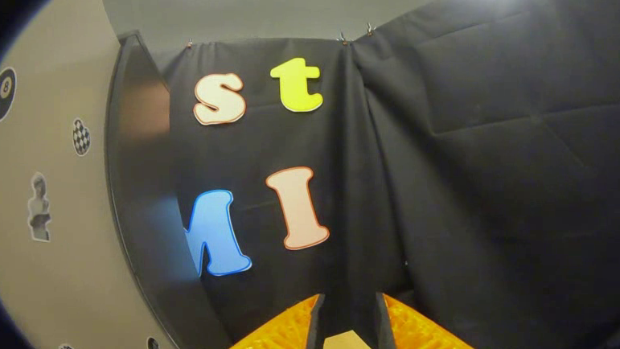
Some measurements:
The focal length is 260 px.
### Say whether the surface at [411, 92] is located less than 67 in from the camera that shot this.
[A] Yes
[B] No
[A] Yes

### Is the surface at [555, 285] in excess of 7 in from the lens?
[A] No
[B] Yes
[B] Yes

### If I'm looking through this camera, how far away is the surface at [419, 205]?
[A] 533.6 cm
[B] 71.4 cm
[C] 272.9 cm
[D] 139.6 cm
[B] 71.4 cm

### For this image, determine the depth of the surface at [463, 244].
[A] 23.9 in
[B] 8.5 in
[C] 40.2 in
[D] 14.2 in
[A] 23.9 in

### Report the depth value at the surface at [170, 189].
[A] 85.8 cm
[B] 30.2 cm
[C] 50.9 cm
[C] 50.9 cm

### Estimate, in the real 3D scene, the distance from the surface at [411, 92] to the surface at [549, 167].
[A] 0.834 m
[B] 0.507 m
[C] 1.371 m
[B] 0.507 m

